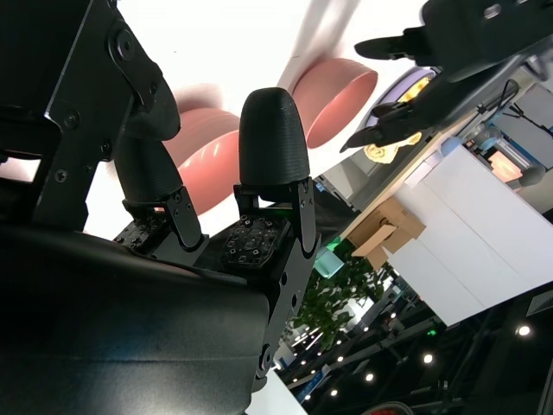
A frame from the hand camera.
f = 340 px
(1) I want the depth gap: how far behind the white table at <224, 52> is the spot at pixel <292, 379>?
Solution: That's about 15 feet.
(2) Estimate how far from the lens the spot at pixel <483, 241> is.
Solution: Depth: 7 feet.
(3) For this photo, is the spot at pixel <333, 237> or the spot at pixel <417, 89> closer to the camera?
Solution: the spot at pixel <417, 89>
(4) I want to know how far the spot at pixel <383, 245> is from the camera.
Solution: Close to 8 feet.
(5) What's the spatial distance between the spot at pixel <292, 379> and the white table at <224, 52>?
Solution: Best guess: 17 feet.
